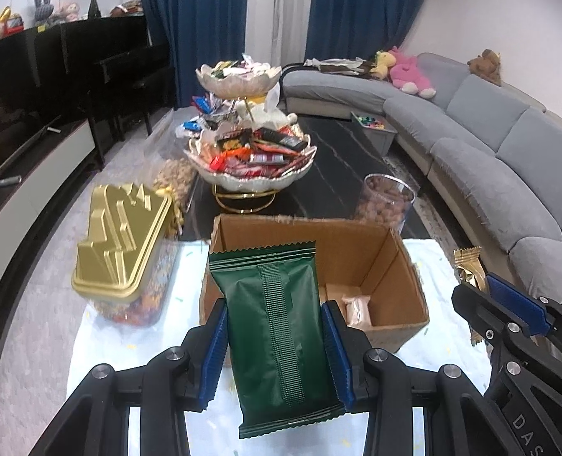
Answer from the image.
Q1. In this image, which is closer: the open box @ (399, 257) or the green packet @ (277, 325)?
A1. the green packet

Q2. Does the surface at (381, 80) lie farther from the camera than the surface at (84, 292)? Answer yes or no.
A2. yes

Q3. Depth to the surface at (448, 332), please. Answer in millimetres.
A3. approximately 357 millimetres

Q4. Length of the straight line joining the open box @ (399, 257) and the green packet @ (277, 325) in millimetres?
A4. approximately 244 millimetres

